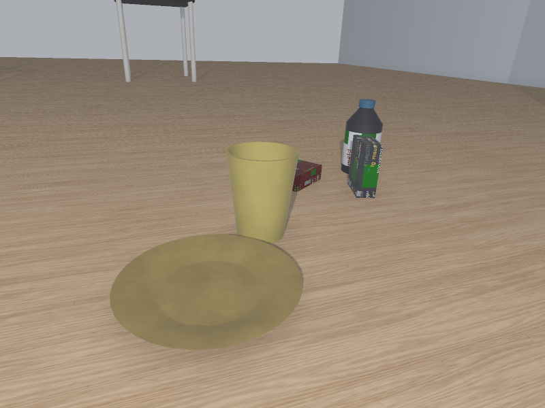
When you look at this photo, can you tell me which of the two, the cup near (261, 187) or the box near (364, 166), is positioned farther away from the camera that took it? box
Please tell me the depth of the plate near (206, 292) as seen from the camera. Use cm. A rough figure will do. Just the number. 36
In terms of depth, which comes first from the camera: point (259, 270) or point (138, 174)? point (259, 270)
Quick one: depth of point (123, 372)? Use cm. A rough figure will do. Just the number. 27
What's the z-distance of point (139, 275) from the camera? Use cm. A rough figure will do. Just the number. 37
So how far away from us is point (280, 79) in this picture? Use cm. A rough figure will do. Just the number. 259
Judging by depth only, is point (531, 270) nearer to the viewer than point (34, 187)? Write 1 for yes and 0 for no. 1
